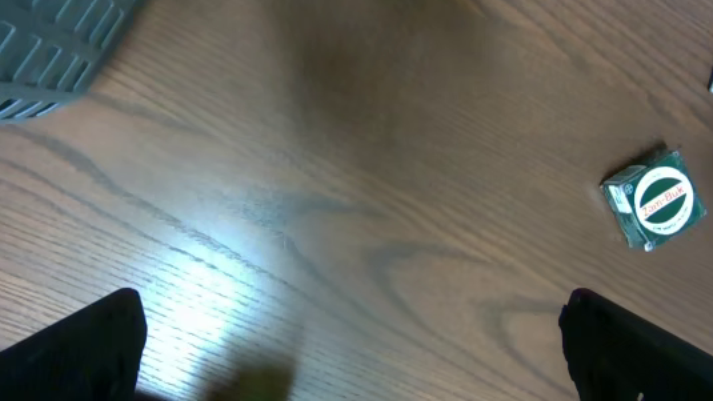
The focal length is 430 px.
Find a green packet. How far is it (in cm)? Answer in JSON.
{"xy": [649, 192], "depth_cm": 35.0}
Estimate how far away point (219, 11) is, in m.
0.32
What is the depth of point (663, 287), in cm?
38.1
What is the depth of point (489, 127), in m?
0.35
